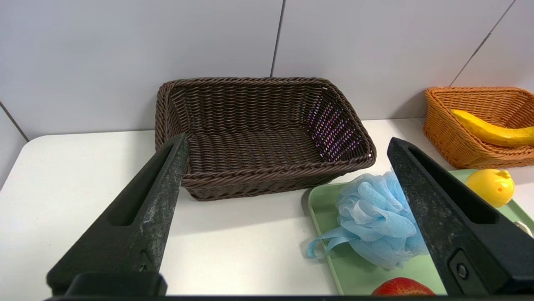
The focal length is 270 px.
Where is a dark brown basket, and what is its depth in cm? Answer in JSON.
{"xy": [267, 177], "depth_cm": 32.5}
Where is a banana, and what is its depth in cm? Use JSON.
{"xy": [497, 132], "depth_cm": 55.1}
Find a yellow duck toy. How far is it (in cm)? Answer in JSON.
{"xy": [490, 188], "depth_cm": 35.0}
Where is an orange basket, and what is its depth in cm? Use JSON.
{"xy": [450, 141], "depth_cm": 51.0}
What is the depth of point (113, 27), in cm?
34.7
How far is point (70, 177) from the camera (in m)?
0.40
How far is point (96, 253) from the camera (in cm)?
6.4
